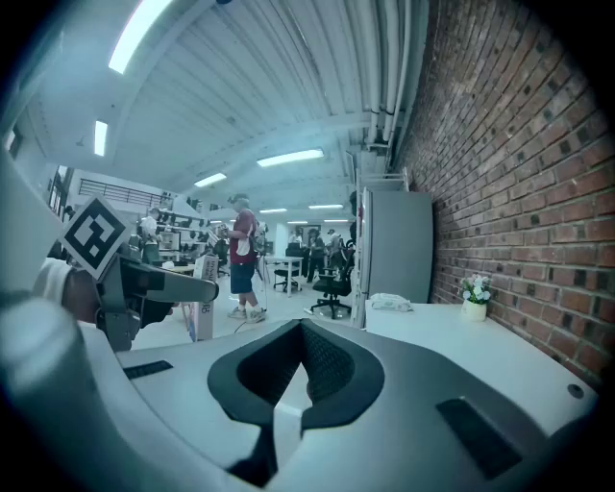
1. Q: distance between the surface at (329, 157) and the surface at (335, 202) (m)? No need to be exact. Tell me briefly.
About 1.7 m apart.
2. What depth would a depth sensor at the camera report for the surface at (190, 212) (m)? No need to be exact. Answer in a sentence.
Its depth is about 3.5 m.
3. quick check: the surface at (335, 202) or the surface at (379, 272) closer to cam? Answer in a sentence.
It's the surface at (379, 272).
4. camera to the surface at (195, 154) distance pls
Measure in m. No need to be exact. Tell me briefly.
Somewhere near 2.2 m.
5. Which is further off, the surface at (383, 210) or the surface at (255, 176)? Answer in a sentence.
It would be the surface at (255, 176).
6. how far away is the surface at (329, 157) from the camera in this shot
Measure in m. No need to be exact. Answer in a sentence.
It's about 2.2 m away.
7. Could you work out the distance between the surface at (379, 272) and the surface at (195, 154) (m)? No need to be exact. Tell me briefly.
Looks like 3.7 m.
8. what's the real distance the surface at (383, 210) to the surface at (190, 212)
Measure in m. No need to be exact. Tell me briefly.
Looks like 4.7 m.
